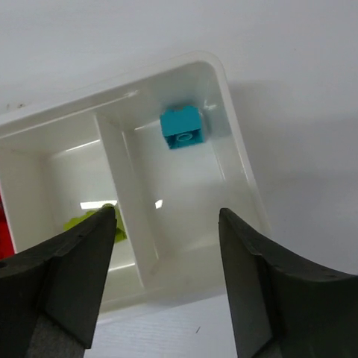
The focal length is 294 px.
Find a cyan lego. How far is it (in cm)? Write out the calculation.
Pixel: (180, 127)
Endpoints: (161, 131), (202, 122)
Span in the image = √((202 - 161)² + (131 - 122)²) = 42 px
Physical span ≈ 3.3 cm
Depth = focal length × physical span / span in the image = 294 × 3.3 / 42 = 23.1 cm
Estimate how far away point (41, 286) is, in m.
0.07
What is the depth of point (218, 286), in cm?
16.9
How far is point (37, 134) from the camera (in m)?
0.22
